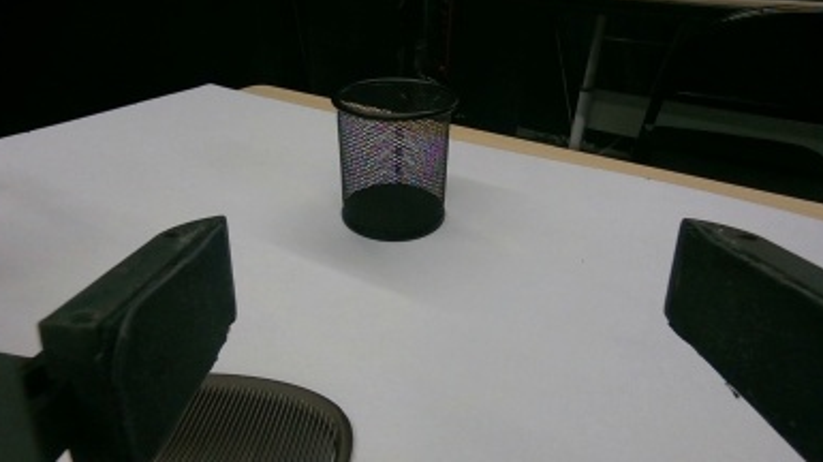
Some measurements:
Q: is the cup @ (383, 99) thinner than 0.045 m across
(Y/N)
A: N
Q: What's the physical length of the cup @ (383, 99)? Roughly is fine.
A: ~13 cm
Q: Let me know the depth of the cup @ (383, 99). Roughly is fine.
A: ~36 cm
